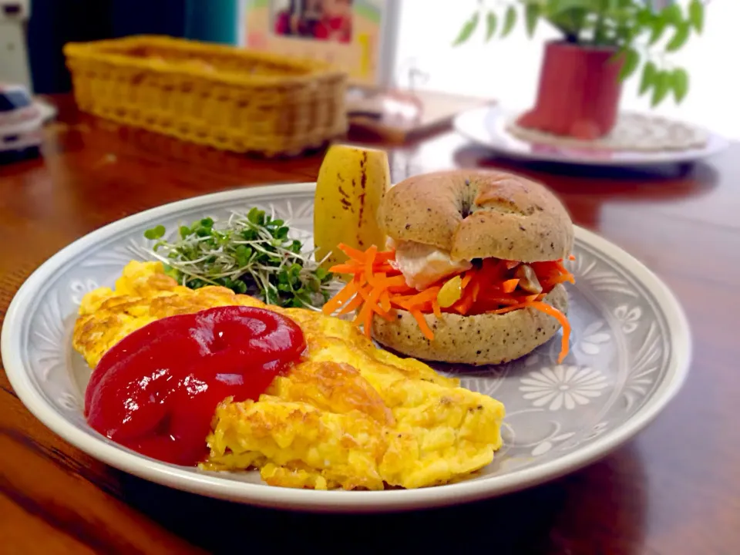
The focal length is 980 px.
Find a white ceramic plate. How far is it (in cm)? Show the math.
Location: (521, 149)
Edge pixels: (456, 129), (722, 149)
Size in pixels = sqrt((722 - 456)**2 + (149 - 129)**2) = 267 px
Physical size ~ 20.8 cm
Distance from the camera = focal length * physical size / size in pixels = 980 * 20.8 / 267 = 76.3 cm
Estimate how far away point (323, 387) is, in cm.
42.1
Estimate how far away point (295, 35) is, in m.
0.992
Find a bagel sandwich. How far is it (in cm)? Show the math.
Location: (462, 269)
Edge pixels: (324, 308), (571, 246)
Size in pixels = sqrt((571 - 324)**2 + (308 - 246)**2) = 255 px
Physical size ~ 12.5 cm
Distance from the camera = focal length * physical size / size in pixels = 980 * 12.5 / 255 = 48.0 cm
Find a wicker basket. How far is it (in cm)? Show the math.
Location: (210, 93)
Edge pixels: (71, 70), (346, 116)
Size in pixels = sqrt((346 - 71)**2 + (116 - 70)**2) = 279 px
Physical size ~ 23.0 cm
Distance from the camera = focal length * physical size / size in pixels = 980 * 23.0 / 279 = 80.8 cm
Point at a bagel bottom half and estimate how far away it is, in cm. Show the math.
Location: (472, 334)
Edge pixels: (378, 341), (559, 326)
Size in pixels = sqrt((559 - 378)**2 + (341 - 326)**2) = 182 px
Physical size ~ 8.8 cm
Distance from the camera = focal length * physical size / size in pixels = 980 * 8.8 / 182 = 47.4 cm
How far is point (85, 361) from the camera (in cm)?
45.7
